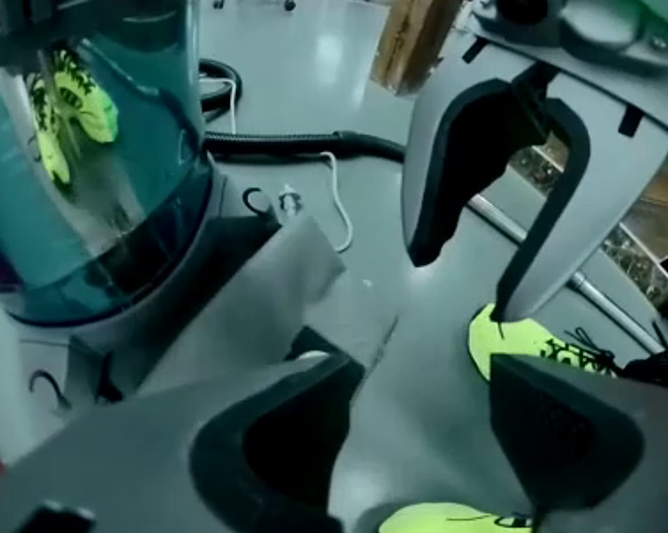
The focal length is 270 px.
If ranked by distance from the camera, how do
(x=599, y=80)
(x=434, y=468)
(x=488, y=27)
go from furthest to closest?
1. (x=434, y=468)
2. (x=488, y=27)
3. (x=599, y=80)

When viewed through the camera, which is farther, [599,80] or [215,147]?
[215,147]

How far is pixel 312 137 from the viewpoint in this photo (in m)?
0.501

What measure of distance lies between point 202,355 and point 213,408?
10.08 inches

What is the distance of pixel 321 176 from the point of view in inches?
19.73

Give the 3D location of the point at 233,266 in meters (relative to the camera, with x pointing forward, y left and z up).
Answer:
(0.367, 0.133, -0.002)

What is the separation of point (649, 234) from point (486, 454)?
72.7 centimetres

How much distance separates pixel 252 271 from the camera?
0.299 m

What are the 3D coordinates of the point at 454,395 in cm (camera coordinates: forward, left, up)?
(32.7, -15.2, -18.2)

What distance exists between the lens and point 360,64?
2.892 feet

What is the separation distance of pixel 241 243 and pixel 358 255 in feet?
0.567

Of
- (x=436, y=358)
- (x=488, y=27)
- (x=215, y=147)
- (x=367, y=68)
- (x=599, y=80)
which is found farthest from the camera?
(x=367, y=68)

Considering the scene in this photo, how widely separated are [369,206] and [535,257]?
0.406m

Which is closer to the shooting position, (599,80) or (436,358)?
(599,80)

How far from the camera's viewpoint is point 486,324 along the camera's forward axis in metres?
0.334

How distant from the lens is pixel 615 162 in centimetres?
6.2

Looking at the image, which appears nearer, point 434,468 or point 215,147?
point 434,468

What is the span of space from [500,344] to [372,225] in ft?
0.919

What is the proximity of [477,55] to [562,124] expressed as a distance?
5.5 cm

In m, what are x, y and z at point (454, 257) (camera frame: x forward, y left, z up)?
(0.449, -0.214, 0.013)

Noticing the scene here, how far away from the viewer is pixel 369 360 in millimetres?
340

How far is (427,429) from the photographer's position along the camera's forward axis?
30.3 cm

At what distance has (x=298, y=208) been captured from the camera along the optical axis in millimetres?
454
